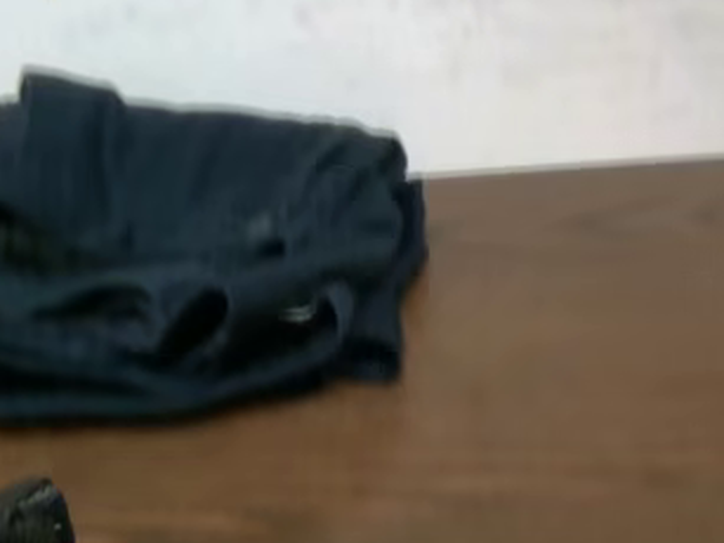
Comparing how far pixel (218, 244) and pixel (553, 496) are from the camera, the farther is pixel (218, 244).
Between pixel (328, 10) and pixel (621, 383), the one closer to the camera is pixel (621, 383).
From where the picture was taken, pixel (244, 463) is about 36.0 cm away.
From pixel (458, 435) to pixel (244, 463) it is 10.0 cm.
